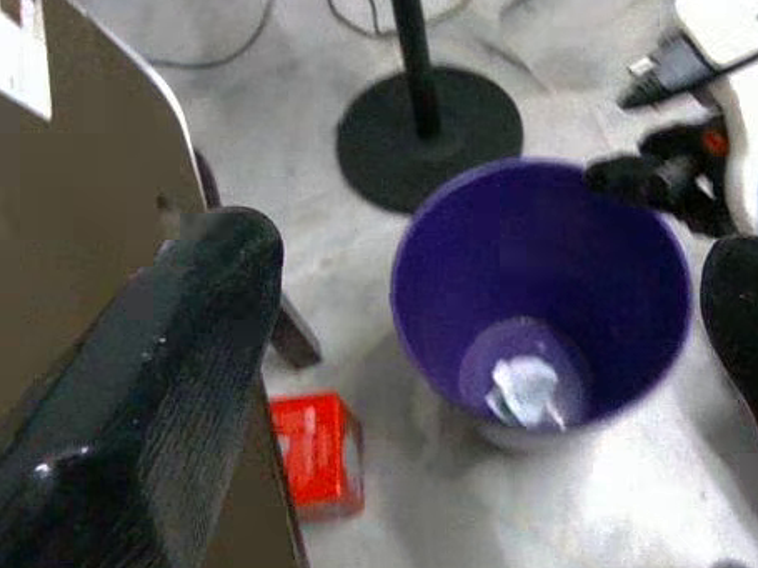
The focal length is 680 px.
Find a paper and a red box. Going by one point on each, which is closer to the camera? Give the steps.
Paper: pixel (525, 390), depth ≈ 82.1 cm
Red box: pixel (315, 447), depth ≈ 72.3 cm
Depths: 72.3 < 82.1
Closer: red box
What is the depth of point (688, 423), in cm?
82.4
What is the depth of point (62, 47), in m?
0.321
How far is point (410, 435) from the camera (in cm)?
83.0
